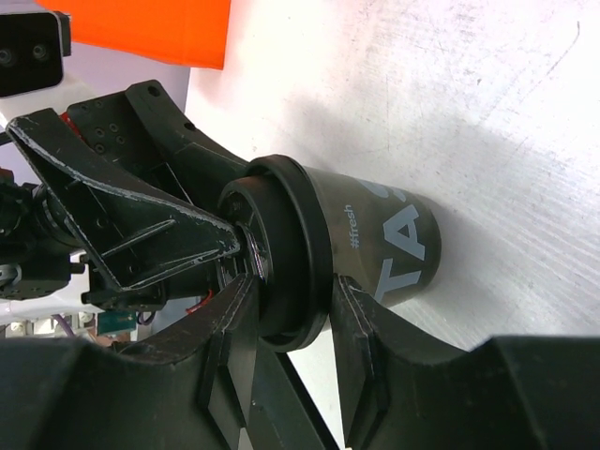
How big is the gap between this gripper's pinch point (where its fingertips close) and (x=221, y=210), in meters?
0.050

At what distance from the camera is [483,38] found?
0.179m

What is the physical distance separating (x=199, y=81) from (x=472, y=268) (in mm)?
503

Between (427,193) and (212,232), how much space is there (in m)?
0.121

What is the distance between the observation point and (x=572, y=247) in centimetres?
14.9

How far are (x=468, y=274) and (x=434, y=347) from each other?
12.7 cm

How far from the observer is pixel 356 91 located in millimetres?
258

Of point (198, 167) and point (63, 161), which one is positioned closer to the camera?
point (63, 161)

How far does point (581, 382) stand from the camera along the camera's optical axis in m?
0.030

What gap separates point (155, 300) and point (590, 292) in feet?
1.374

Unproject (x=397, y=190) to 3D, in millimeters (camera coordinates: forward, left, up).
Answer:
(200, -54, 18)

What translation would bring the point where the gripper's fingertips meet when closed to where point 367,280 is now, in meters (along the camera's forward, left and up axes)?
(0.011, -0.033, -0.006)

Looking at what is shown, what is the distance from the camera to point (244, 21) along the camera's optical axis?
0.414m

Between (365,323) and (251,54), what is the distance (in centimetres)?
37.6

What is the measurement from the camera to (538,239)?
0.160m

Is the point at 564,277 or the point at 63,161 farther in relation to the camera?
the point at 63,161

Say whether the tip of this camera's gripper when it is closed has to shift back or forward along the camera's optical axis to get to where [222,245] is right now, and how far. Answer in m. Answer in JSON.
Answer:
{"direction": "forward", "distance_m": 0.023}

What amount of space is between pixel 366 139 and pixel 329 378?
18.6cm

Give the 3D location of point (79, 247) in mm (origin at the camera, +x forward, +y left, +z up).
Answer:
(258, 154, -16)

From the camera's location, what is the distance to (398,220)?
0.177m

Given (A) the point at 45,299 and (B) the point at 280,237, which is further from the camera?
(A) the point at 45,299

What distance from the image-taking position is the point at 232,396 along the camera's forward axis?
0.336 ft

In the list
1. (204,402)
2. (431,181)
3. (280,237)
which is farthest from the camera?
(431,181)

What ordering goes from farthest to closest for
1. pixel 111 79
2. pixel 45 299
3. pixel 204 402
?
pixel 111 79 → pixel 45 299 → pixel 204 402

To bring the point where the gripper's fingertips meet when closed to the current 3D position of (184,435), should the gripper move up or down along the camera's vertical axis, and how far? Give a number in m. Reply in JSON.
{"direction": "down", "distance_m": 0.018}

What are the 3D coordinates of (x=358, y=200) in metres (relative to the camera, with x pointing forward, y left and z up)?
(0.164, -0.027, 0.011)

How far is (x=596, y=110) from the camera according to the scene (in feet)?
0.462
